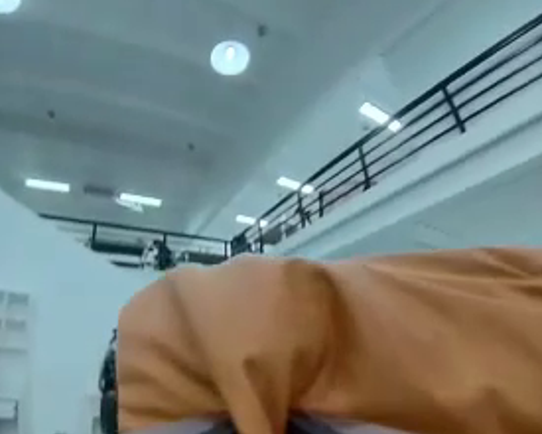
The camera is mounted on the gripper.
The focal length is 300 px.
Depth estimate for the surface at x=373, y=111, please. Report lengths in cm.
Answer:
Approx. 591.8cm.
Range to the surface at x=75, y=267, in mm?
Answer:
Approx. 3343mm.
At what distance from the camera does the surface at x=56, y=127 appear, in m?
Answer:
Approx. 5.764m.
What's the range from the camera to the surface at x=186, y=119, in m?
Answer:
Approx. 6.372m.
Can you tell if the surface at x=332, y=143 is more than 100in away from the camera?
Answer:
Yes.
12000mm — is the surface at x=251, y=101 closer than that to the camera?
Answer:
Yes.
